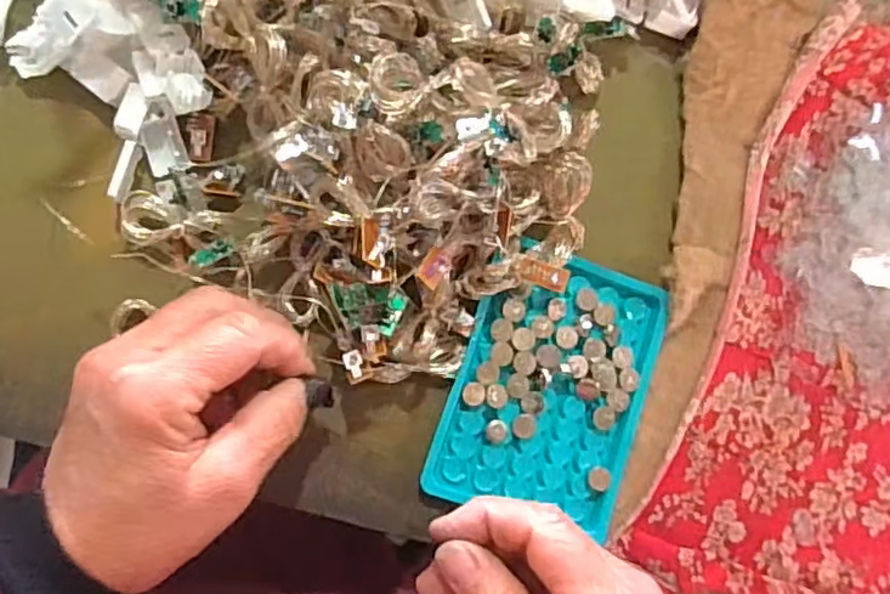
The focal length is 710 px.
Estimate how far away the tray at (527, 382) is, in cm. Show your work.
Opposite edges: (583, 259), (515, 499)
True size ≈ 12.1 cm
Apparent size = √((583 − 515)² + (499 − 259)²) = 249 px
Depth = focal length × true size ÷ apparent size = 710 × 12.1 ÷ 249 = 34.5 cm
